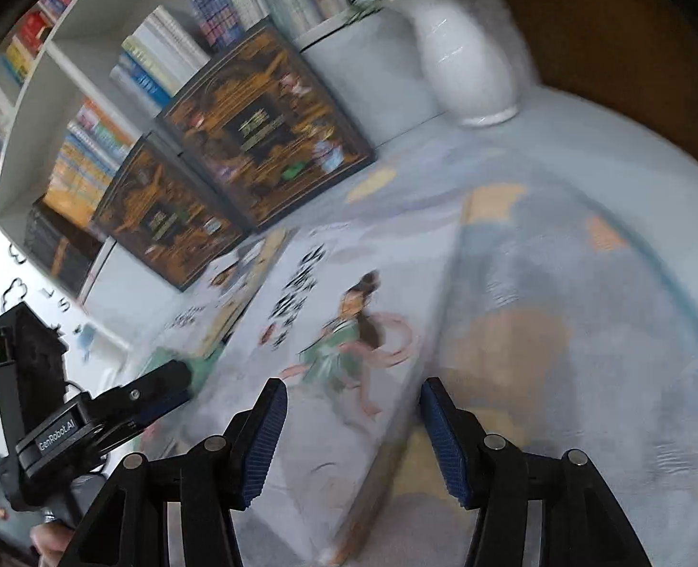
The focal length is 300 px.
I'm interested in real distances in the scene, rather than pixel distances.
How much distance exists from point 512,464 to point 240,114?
0.391m

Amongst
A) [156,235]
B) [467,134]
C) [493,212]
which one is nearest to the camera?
[493,212]

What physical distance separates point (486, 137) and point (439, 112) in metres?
0.135

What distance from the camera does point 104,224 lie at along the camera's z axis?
1.207ft

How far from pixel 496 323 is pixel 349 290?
94mm

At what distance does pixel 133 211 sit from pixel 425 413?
0.486 metres

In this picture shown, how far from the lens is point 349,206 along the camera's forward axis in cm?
28.9

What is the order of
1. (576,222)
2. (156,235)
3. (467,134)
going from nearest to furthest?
1. (576,222)
2. (467,134)
3. (156,235)

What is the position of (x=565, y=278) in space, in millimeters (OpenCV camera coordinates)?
(102, -5, 112)

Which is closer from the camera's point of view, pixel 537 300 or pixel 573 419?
pixel 573 419

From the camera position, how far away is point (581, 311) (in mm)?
99

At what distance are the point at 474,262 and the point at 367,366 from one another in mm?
79

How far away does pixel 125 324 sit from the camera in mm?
565

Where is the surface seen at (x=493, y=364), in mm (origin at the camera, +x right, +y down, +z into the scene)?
(61, 33, 110)

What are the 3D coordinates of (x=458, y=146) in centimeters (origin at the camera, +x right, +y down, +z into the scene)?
(10.6, -13.6, 25.3)

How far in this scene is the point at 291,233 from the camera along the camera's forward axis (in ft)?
1.014

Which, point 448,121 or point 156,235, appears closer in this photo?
point 448,121

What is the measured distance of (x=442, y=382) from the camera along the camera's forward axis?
0.387 feet

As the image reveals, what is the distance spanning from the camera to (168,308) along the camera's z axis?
505 millimetres

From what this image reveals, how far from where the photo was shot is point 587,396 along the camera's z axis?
0.078 m

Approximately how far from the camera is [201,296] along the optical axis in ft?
1.210

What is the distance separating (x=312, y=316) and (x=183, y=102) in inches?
12.91
